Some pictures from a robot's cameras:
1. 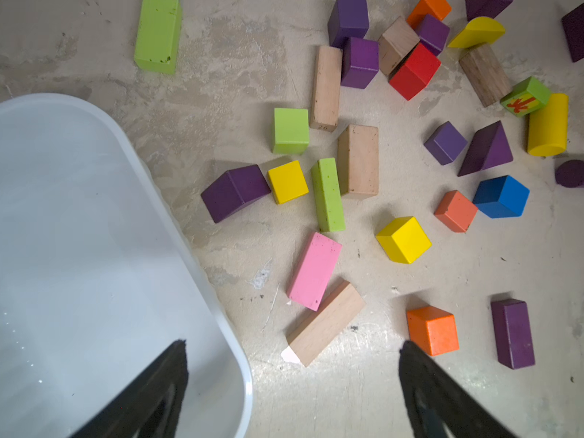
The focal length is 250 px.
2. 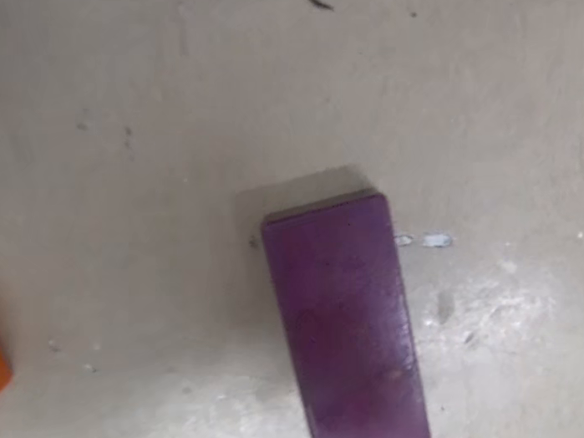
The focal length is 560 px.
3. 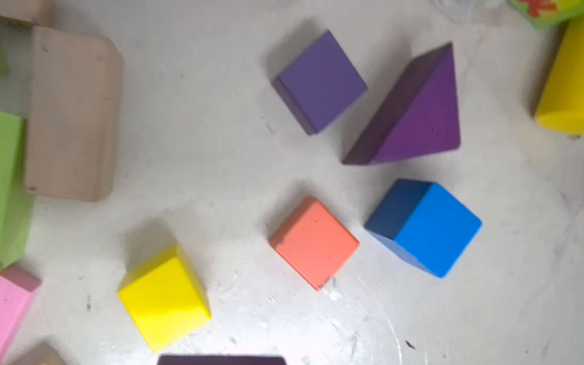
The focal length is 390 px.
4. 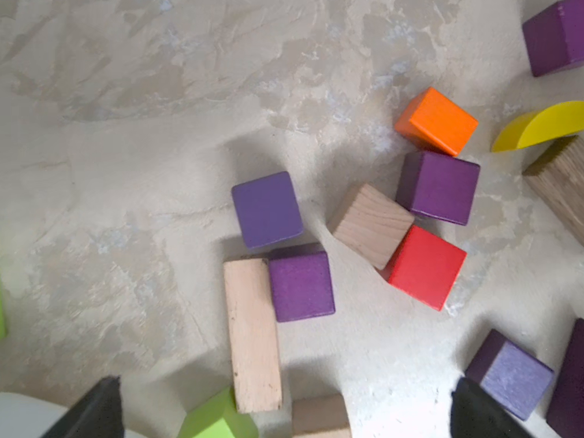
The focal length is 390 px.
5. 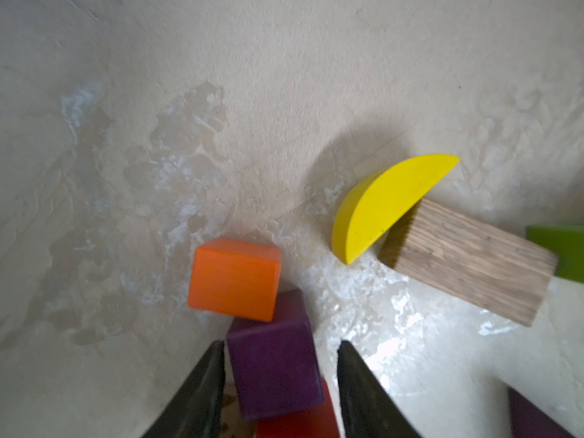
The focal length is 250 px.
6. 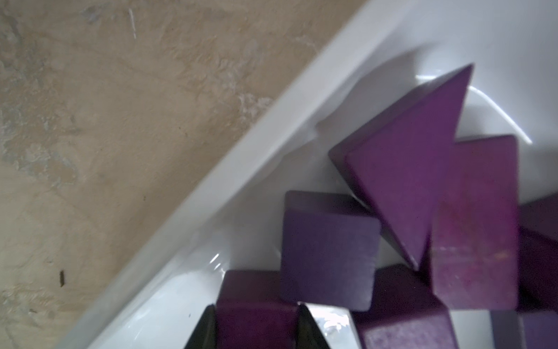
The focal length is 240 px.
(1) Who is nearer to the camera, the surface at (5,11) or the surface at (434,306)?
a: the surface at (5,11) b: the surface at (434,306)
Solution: b
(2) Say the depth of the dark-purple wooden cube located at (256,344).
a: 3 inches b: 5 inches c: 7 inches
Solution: a
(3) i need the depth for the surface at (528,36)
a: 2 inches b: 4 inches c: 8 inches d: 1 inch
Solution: b
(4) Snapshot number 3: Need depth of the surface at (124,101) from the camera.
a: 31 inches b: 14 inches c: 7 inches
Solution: c
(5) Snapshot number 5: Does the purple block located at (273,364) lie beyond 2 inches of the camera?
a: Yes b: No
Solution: a
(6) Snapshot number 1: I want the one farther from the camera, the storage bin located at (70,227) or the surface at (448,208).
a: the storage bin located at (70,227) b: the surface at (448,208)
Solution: b
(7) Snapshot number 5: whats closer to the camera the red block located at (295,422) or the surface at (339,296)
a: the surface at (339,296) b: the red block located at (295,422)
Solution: b
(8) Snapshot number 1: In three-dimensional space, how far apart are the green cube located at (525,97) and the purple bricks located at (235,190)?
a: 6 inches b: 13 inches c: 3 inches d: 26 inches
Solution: b
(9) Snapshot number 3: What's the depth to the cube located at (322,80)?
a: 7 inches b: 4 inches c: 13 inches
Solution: a
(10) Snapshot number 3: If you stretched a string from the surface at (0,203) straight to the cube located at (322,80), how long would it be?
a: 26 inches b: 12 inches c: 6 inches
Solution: c
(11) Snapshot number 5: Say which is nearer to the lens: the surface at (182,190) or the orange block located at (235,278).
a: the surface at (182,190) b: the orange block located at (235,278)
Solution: b
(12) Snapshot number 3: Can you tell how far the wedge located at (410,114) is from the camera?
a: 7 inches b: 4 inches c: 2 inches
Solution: a
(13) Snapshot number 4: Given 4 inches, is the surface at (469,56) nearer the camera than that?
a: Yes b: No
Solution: b
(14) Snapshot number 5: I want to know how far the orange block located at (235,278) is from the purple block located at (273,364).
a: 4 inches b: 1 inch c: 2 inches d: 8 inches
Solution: b
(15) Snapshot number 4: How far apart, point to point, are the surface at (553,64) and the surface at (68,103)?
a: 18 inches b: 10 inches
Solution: b
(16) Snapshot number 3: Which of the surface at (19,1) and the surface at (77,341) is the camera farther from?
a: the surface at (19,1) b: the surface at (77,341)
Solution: b
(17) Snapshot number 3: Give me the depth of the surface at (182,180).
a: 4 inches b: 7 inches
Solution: b
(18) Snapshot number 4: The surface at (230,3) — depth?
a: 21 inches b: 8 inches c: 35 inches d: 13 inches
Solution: b
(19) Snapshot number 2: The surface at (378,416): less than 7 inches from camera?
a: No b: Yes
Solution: b
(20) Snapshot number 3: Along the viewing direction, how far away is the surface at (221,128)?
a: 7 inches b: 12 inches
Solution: a
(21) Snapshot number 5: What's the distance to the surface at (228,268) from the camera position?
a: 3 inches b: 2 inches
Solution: a
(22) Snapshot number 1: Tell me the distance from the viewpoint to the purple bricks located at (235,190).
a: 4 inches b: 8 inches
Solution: b
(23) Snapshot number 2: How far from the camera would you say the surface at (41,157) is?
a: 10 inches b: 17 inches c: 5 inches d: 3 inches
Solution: c
